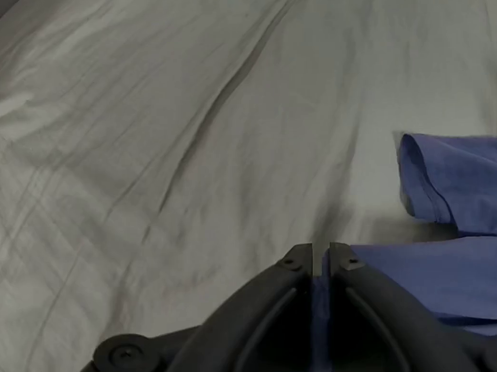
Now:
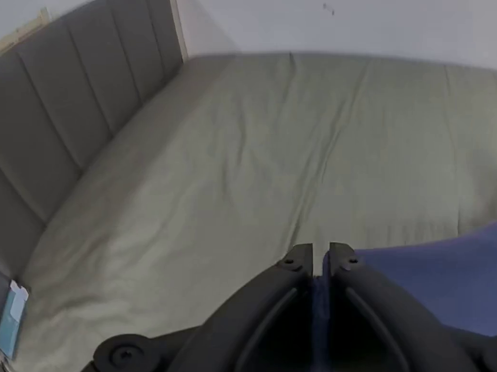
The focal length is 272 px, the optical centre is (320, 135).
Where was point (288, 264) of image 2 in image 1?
on the gripper
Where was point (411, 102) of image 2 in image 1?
out of view
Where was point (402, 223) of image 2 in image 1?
[425, 37]
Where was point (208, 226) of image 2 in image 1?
[162, 1]
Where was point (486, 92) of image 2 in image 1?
out of view
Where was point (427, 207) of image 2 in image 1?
[455, 34]
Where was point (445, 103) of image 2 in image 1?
out of view
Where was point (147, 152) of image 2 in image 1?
out of view
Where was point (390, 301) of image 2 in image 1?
on the gripper
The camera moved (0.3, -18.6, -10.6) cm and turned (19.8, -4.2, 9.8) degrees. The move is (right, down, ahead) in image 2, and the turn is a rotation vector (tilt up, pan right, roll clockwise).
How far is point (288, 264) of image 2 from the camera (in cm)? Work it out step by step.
Same point in image 1: it moves with the camera, so can't triangulate
Depth by eye ≈ 9.3 cm
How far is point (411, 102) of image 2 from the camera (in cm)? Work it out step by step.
Same point in image 1: out of view, so can't triangulate
Depth by eye ≈ 72.4 cm
